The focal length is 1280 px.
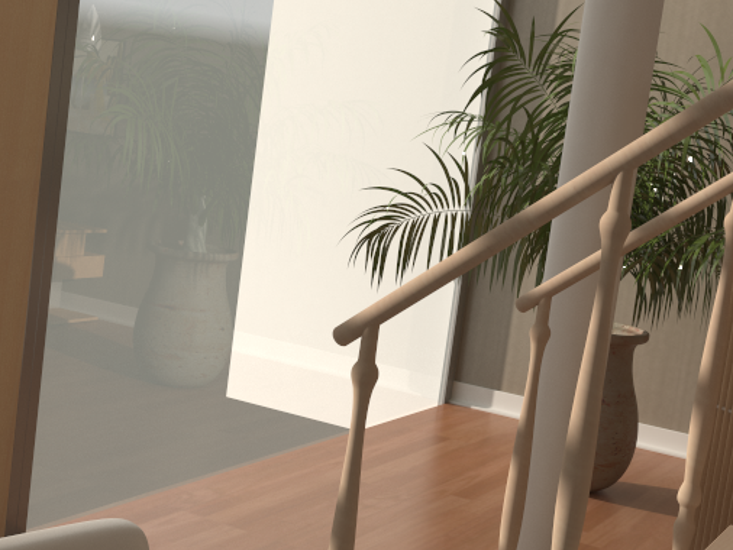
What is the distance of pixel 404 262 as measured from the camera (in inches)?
227

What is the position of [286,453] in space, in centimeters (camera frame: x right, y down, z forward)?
(-35, 79, 563)

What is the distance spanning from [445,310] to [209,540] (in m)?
2.86

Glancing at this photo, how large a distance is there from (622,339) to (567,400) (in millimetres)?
2135

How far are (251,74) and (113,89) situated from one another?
32.2 inches

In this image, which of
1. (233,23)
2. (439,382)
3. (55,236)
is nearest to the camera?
(55,236)

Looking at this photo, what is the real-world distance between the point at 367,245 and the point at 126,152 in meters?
1.58

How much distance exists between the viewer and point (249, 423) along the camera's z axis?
17.6ft

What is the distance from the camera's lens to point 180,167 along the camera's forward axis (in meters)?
4.62

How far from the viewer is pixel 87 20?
13.3ft

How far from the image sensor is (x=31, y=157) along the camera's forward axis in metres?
3.91

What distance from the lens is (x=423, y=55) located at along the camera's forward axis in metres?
6.21

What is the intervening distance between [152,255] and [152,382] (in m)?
0.48

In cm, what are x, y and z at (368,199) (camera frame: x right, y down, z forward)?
(1, -35, 595)

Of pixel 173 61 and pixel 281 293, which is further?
pixel 281 293

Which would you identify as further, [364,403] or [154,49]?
[154,49]

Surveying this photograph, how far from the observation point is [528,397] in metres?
3.18

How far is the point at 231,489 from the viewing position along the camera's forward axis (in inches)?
196

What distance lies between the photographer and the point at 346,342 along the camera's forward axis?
2359 millimetres

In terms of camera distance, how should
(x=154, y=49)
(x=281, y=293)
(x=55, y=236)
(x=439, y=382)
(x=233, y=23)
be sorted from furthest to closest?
(x=439, y=382), (x=281, y=293), (x=233, y=23), (x=154, y=49), (x=55, y=236)

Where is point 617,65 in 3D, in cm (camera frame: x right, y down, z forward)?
(64, -53, 330)

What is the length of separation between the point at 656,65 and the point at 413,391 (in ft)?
6.87

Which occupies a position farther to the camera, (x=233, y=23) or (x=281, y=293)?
(x=281, y=293)
